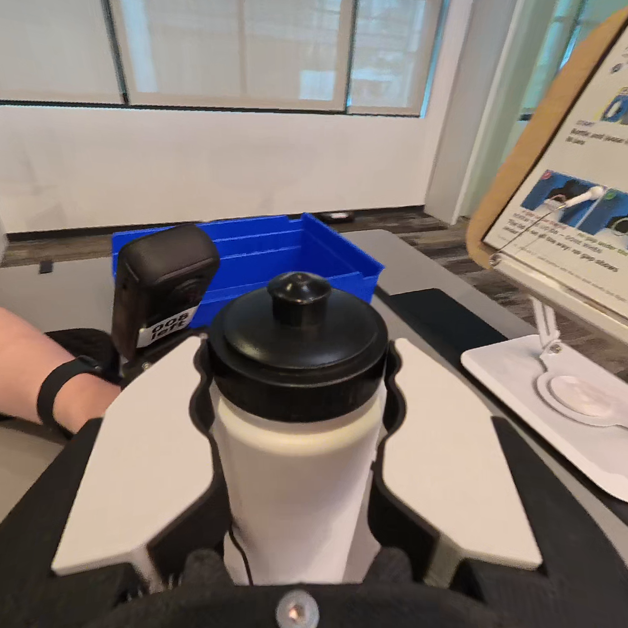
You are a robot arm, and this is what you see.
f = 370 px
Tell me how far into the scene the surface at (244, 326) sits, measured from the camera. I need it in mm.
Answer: 125 mm
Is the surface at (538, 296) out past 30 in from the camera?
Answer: No
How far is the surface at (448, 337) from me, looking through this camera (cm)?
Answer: 51.1 cm
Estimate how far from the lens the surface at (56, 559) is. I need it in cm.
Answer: 5.4 cm
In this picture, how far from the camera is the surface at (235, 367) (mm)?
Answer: 115 mm
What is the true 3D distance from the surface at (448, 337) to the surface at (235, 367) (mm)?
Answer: 449 mm
